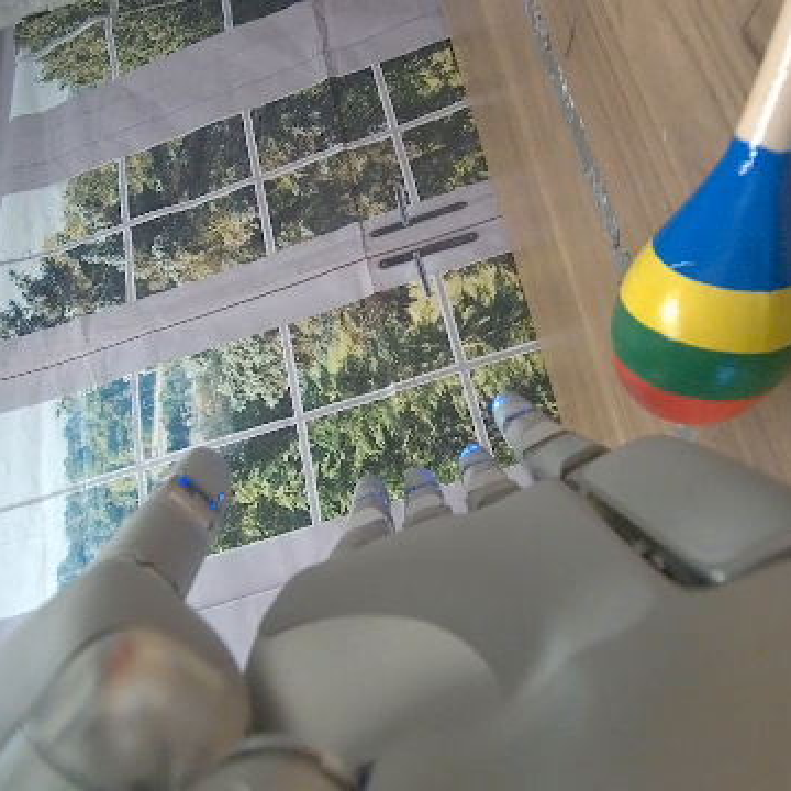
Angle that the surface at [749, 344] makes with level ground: 80°
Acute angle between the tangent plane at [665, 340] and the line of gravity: 51°
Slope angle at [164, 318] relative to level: 90°
